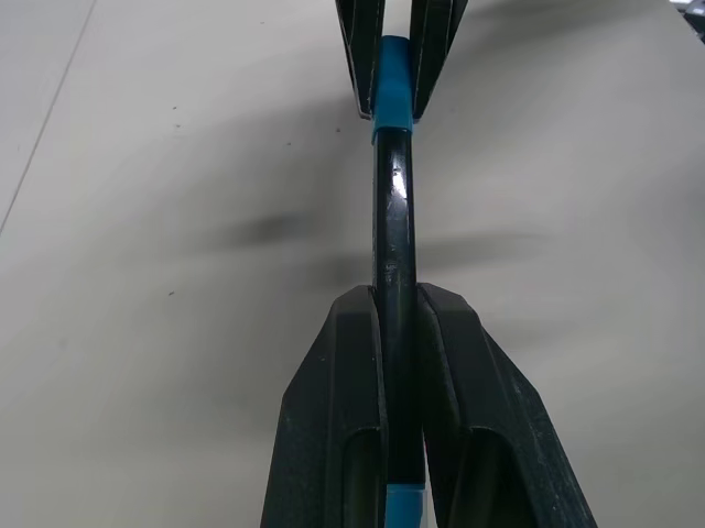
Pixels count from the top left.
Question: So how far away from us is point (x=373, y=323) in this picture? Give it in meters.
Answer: ~0.076 meters

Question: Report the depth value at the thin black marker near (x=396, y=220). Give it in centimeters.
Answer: ~9.8 centimeters

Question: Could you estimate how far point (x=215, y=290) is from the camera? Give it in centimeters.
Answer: ~19.0 centimeters

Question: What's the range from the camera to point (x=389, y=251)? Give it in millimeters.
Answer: ~95 millimeters

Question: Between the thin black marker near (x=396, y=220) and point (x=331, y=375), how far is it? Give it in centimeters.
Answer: ~4.3 centimeters

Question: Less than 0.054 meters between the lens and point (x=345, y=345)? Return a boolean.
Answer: false

